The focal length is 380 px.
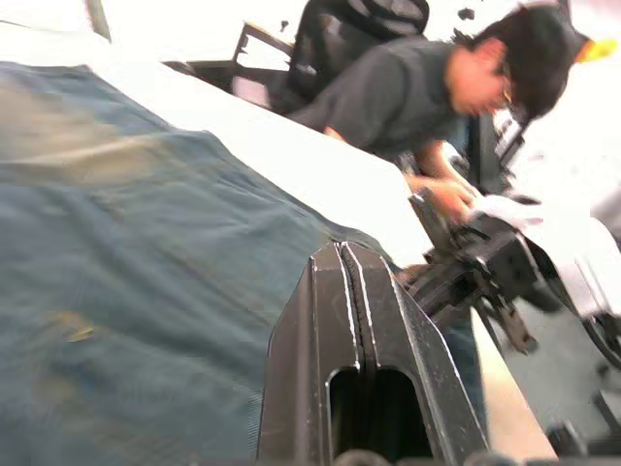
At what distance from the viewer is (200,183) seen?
329 mm

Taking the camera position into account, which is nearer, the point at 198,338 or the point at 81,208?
the point at 198,338

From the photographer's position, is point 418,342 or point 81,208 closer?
point 418,342

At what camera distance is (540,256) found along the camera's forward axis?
8.25 inches

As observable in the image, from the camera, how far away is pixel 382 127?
2.919 ft

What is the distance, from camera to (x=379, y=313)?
0.066m

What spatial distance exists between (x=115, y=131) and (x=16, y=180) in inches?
4.85

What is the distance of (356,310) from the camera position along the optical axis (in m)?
0.067

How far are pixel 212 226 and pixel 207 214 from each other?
0.016 m

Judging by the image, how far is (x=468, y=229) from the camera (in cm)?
26.0

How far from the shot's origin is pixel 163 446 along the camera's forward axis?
146 mm

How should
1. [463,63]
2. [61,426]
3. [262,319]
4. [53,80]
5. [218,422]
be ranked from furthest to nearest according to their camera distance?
1. [463,63]
2. [53,80]
3. [262,319]
4. [218,422]
5. [61,426]

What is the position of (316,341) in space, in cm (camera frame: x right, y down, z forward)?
(0.1, 1.8, 6.1)

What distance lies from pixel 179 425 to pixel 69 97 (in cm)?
34.2

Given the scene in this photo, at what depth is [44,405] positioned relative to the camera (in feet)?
0.462

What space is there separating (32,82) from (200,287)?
0.288 metres

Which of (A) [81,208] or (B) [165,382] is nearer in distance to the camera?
(B) [165,382]

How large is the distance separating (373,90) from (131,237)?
2.454ft

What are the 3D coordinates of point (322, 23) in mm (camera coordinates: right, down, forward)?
(44, -605, 1110)

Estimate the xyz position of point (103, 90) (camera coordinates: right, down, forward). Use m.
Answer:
(-0.222, -0.152, 0.413)

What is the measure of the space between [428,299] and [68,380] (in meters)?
0.193

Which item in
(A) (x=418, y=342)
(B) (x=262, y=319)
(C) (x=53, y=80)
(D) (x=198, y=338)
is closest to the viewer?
(A) (x=418, y=342)

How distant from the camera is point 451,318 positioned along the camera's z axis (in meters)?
0.245
